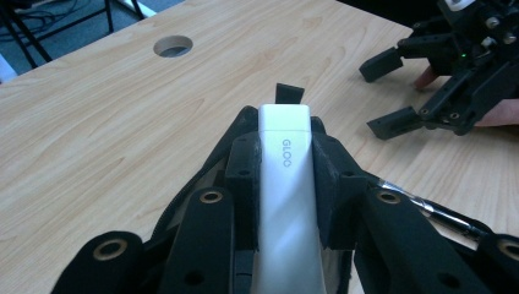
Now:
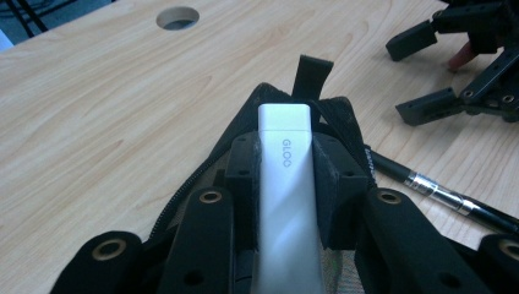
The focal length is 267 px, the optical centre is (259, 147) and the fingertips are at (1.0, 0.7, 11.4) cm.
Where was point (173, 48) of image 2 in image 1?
[169, 73]
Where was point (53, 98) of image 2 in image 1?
[60, 121]
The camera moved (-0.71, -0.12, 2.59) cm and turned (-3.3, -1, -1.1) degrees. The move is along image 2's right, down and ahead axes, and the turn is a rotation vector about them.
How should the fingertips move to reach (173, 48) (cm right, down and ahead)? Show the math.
Match in image 1: (169, 73)
Lens distortion: small
Without the rotation = (169, 73) rotated by (3.3, 1, 1.1) degrees = (174, 55)
Disparity in y = 55 - 48 = 7 px, too small to triangulate
Depth by eye ≈ 27.8 cm
Right of the camera ≈ -9.1 cm
Down from the camera ≈ -10.4 cm
Offset = (right, down, depth) - fingertips = (-9.1, -10.4, 27.8) - (1.0, 0.7, 11.4) = (-10.1, -11.1, 16.4) cm
Between the fingers? no
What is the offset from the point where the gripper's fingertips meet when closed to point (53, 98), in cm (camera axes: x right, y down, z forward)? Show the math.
Match in image 1: (60, 121)
Lens distortion: small
Without the rotation = (60, 121) rotated by (3.3, 1, 1.1) degrees = (66, 102)
Disparity in x = 66 - 53 = 13 px
Pixels from centre = 66 - 259 = -193 px
Depth = (focal length · move right - pixels from centre · move ahead) / disparity = (267 · (-0.71) - (-193) · 2.59) / 13 = (-189.57 - (-499.87)) / 13 = 310.3 / 13 = 23.9 cm
Right of the camera ≈ -18.7 cm
Down from the camera ≈ -4.4 cm
Offset = (right, down, depth) - fingertips = (-18.7, -4.4, 23.9) - (1.0, 0.7, 11.4) = (-19.7, -5.1, 12.5) cm
Between the fingers? no
